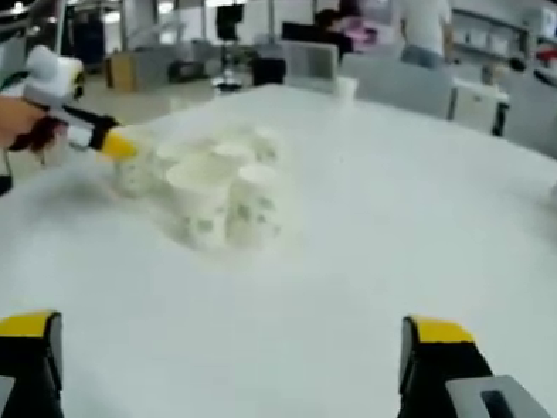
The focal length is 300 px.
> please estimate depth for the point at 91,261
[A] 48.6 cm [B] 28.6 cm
[B]
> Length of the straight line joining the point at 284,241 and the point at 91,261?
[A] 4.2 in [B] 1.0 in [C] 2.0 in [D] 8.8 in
[D]
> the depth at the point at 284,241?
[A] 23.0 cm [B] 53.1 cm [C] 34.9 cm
[C]
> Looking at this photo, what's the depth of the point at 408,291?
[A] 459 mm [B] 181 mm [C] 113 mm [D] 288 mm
[D]
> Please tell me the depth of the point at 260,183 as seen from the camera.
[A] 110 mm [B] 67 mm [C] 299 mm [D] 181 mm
[C]
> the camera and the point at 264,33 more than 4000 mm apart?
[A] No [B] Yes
[B]
